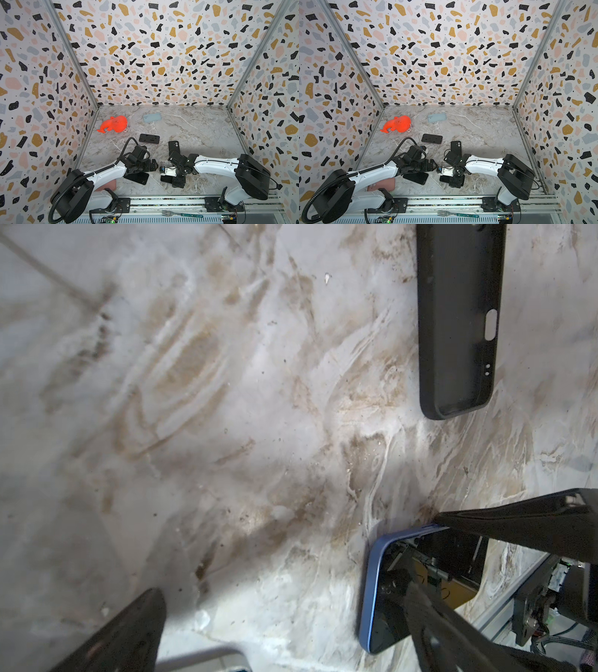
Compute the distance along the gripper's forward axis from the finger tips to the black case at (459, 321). Approx. 12.6 cm
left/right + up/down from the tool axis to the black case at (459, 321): Right by 11.9 cm, up by 8.9 cm
